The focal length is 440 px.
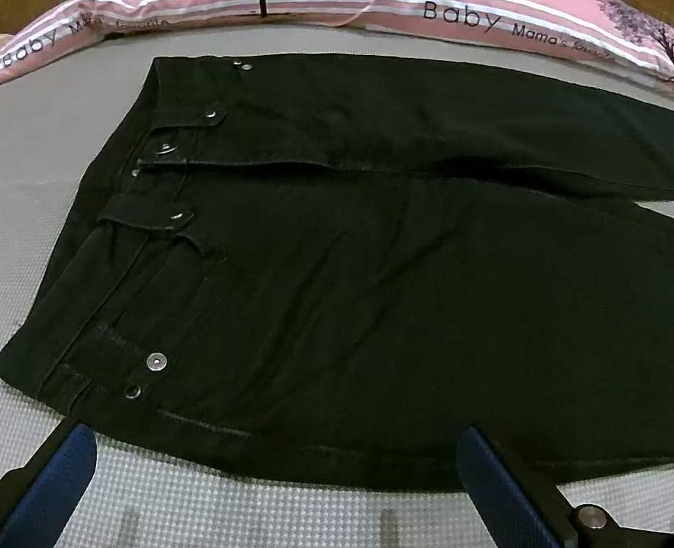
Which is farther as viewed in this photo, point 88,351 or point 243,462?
point 88,351

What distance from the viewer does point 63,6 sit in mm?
418

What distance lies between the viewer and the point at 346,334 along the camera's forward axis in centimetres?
21.1

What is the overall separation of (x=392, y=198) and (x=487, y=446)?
0.196 m

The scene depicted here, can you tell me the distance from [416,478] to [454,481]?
0.018 metres

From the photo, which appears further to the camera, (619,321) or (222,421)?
(619,321)

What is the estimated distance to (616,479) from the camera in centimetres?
17.1

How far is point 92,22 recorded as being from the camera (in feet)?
1.473

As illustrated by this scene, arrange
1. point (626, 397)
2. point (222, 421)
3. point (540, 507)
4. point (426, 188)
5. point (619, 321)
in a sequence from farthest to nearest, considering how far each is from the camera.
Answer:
point (426, 188) → point (619, 321) → point (626, 397) → point (222, 421) → point (540, 507)

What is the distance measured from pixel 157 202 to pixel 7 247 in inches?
5.01

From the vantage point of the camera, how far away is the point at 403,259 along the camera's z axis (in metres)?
0.244

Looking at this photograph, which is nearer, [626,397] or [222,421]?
[222,421]

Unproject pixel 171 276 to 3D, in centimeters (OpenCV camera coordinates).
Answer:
(-8.8, 0.1, 22.2)

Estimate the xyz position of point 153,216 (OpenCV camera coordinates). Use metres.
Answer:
(-0.110, -0.036, 0.246)

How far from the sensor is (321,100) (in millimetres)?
343

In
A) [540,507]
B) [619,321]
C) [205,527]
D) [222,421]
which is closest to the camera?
[540,507]

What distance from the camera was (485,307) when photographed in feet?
0.748

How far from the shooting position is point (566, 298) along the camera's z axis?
0.237m

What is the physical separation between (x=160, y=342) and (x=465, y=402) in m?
0.150

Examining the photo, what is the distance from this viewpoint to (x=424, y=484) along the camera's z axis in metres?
0.169

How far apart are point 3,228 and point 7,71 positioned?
35.8 centimetres

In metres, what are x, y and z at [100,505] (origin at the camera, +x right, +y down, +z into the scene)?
(-0.103, 0.104, 0.154)

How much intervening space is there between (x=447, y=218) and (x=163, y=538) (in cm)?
23.5
